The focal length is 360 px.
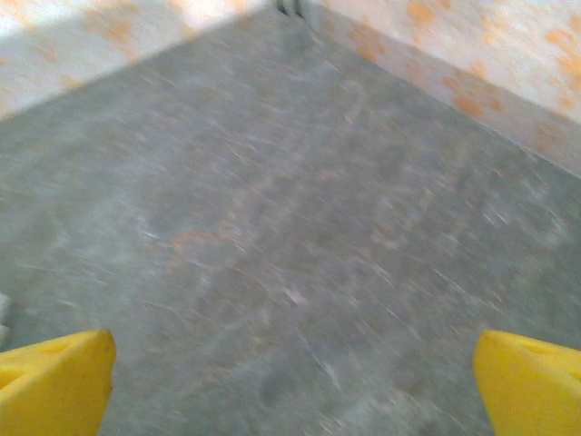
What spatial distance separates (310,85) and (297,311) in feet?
0.650

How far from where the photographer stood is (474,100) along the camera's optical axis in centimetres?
29.8

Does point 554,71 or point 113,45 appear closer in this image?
point 554,71

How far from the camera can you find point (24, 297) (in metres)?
0.204

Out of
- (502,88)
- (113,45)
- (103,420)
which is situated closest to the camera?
(103,420)

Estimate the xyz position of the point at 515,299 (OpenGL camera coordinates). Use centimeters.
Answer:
(10.1, -3.8, -16.0)

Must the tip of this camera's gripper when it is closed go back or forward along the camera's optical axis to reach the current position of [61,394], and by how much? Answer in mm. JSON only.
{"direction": "back", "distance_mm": 20}

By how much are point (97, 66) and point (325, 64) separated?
25.9 centimetres

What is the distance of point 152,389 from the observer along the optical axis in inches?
6.33

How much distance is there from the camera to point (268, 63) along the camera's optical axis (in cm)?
33.1

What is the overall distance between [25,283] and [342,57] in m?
0.293

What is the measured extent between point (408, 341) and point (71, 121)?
33.5 centimetres

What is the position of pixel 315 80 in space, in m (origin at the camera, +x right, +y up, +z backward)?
(0.018, 0.114, -0.300)

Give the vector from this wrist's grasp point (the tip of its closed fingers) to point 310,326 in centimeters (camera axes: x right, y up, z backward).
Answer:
(0.8, -1.7, -7.4)

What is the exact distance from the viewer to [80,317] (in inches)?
7.48

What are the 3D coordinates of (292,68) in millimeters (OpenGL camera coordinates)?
(-1, 132, -318)

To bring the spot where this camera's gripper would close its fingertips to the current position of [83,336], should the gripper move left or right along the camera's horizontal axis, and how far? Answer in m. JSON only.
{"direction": "left", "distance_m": 0.051}

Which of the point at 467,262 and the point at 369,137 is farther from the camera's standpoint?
the point at 369,137

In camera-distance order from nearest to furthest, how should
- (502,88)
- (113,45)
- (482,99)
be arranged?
(502,88) < (482,99) < (113,45)

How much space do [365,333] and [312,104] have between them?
0.183 meters

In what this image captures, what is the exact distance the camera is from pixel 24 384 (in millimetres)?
64

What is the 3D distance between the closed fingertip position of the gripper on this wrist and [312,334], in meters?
0.075

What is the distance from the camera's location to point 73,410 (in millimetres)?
77

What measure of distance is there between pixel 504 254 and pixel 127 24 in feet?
1.377

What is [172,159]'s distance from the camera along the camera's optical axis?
262mm

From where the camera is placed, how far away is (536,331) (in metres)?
0.151

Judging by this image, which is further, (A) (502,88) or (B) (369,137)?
(A) (502,88)
